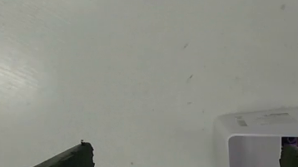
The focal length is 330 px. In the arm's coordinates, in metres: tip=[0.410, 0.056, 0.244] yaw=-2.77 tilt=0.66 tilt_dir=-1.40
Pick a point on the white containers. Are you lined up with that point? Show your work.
White containers: at (257, 125)
Going straight down, the gripper lands at: (164, 80)
Gap right in the picture: about 0.095 m
Gap up in the picture: about -0.042 m
Picture right, in the arm's axes = (cos(yaw), sin(yaw)) = (cos(-2.77), sin(-2.77)) = (-0.932, -0.363)
Picture up, in the arm's axes = (-sin(yaw), cos(yaw)) = (0.363, -0.932)
Move = gap right * picture right + gap up * picture up = 0.095 * (-0.932, -0.363) + (-0.042) * (0.363, -0.932) = (-0.104, 0.005) m
Target = tip + move = (0.410, 0.056) + (-0.104, 0.005) = (0.306, 0.061) m
Distance to move = sqrt((-0.104)^2 + 0.005^2) = 0.104 m
Lined up (within 0.02 m)? 0.104 >= 0.02, so no
